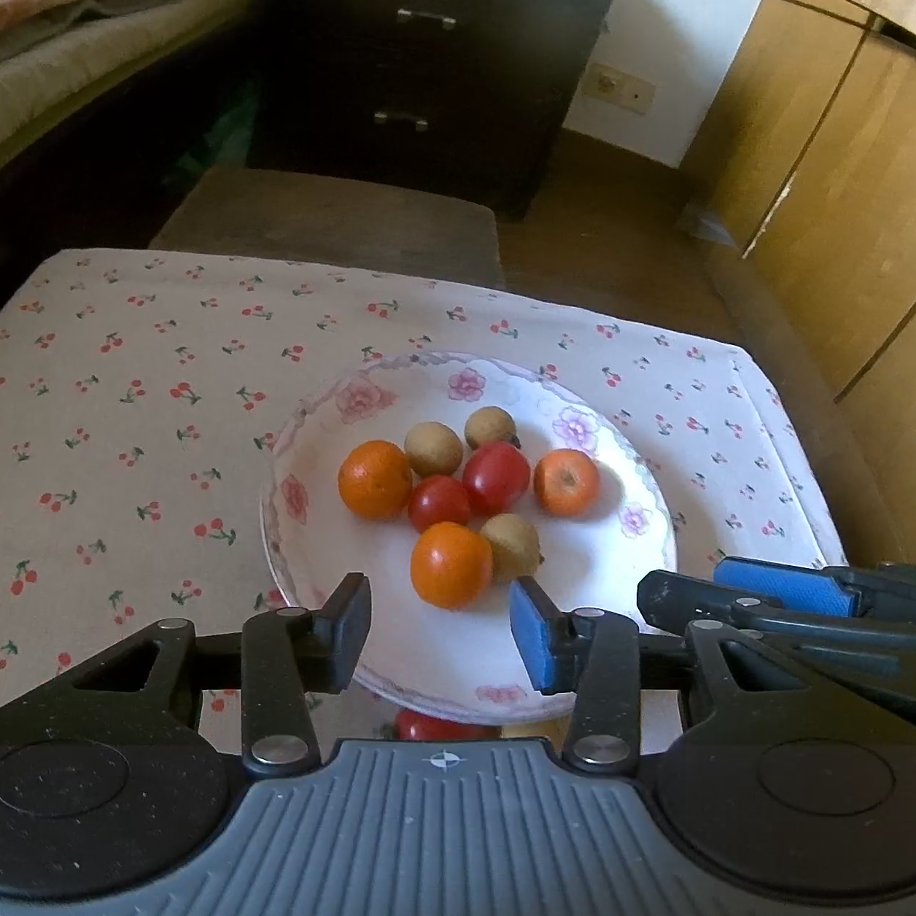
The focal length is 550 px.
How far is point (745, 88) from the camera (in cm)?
88.4
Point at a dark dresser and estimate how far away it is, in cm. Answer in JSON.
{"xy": [423, 79], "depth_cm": 74.5}
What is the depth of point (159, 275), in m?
0.32
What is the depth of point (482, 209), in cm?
47.2
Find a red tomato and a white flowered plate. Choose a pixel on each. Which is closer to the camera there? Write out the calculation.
Red tomato: pixel (496, 474), depth ≈ 24.3 cm
White flowered plate: pixel (455, 665), depth ≈ 20.7 cm
Comparison: 20.7 < 24.3
Closer: white flowered plate
